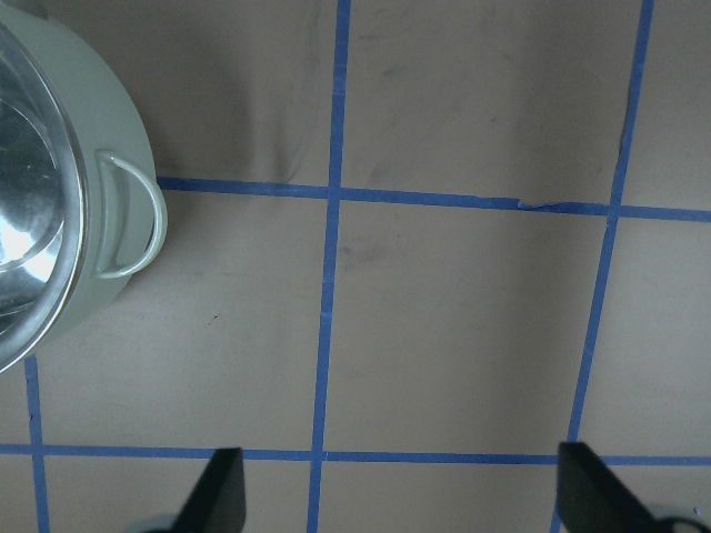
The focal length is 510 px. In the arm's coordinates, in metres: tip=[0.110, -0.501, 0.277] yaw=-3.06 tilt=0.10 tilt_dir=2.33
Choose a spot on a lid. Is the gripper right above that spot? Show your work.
Lid: pixel (40, 191)
Where the gripper would land: (352, 280)
Offset right in the picture ≈ -0.221 m
Offset up in the picture ≈ 0.079 m
Picture right, in the arm's axes = (cos(yaw), sin(yaw)) = (cos(-3.06), sin(-3.06)) = (-0.997, -0.082)
Picture up, in the arm's axes = (-sin(yaw), cos(yaw)) = (0.082, -0.997)
Move = offset right × picture right + offset up × picture up = -0.221 × (-0.997, -0.082) + 0.079 × (0.082, -0.997) = (0.227, -0.061) m
Target = tip + move = (0.110, -0.501) + (0.227, -0.061) = (0.337, -0.562) m
Length of the move = √(0.227² + (-0.061)²) = 0.235 m
Lined up (within 0.02 m)? 0.235 ≥ 0.02, so no
